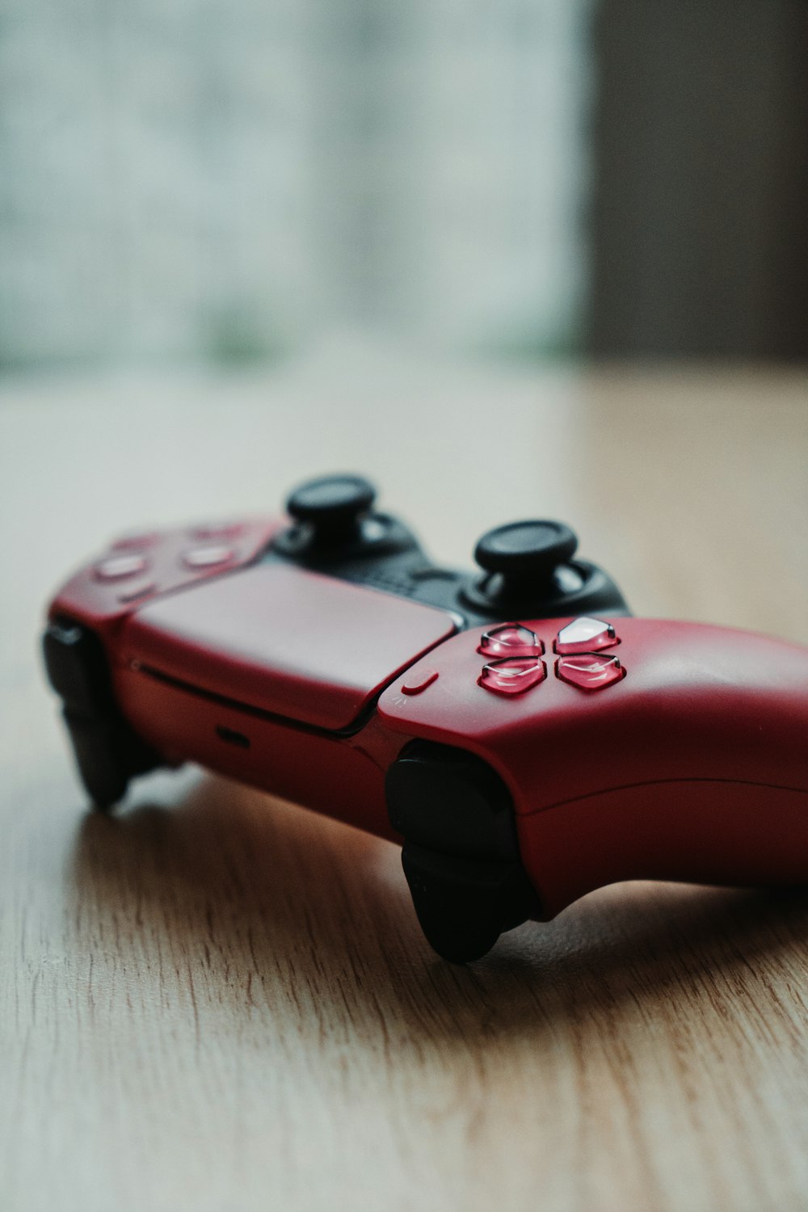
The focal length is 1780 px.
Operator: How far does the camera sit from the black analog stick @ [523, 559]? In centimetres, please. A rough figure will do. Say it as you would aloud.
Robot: thirty-three centimetres
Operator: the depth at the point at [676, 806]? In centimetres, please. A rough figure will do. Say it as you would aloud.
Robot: thirty centimetres
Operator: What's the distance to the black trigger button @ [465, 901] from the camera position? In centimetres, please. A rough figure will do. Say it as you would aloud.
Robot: twenty-nine centimetres
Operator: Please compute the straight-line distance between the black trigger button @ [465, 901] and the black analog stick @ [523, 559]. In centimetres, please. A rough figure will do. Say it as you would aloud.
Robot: seven centimetres
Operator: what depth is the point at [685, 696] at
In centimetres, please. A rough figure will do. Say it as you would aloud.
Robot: thirty centimetres
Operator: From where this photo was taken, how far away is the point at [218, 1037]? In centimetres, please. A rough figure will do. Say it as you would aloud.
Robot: twenty-nine centimetres
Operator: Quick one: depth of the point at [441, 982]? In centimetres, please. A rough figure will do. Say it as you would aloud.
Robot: thirty centimetres
